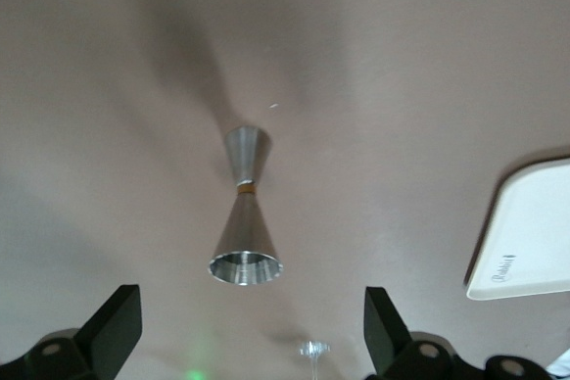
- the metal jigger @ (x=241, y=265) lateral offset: left by 1.4 centimetres
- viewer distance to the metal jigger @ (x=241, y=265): 26.0 centimetres
